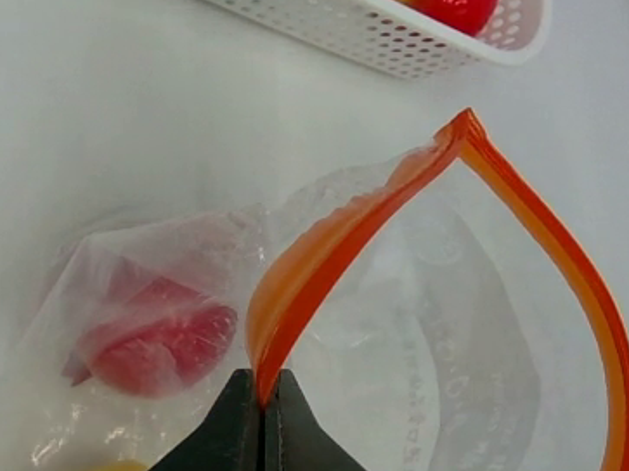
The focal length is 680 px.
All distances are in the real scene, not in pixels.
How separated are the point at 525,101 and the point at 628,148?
0.563ft

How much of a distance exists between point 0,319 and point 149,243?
0.280ft

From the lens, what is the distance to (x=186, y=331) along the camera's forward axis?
0.35 meters

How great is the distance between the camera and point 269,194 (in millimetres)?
414

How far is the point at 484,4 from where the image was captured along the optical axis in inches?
18.62

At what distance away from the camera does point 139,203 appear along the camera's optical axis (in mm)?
357

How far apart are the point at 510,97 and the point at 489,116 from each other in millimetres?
39

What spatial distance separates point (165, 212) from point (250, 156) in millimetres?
71

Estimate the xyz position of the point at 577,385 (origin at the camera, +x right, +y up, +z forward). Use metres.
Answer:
(0.225, -0.129, 0.587)

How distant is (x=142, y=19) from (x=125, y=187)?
0.329 ft

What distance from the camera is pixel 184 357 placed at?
34.3cm

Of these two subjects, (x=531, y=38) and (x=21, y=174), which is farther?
(x=531, y=38)

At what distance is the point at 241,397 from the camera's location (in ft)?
0.40

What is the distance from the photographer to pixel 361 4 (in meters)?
0.38

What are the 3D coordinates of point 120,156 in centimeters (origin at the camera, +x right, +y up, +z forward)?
(-10.3, 4.1, 35.7)

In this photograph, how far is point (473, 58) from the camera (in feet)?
1.45

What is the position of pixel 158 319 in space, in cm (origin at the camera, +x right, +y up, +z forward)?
(-7.9, -4.3, 33.7)

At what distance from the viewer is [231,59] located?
418mm

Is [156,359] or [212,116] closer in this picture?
[156,359]

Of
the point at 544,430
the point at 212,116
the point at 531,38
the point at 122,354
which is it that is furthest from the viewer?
the point at 544,430

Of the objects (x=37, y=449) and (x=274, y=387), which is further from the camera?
(x=37, y=449)

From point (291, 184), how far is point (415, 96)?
0.15m

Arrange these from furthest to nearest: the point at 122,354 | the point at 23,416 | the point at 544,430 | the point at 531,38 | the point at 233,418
the point at 544,430 > the point at 531,38 > the point at 122,354 > the point at 23,416 > the point at 233,418
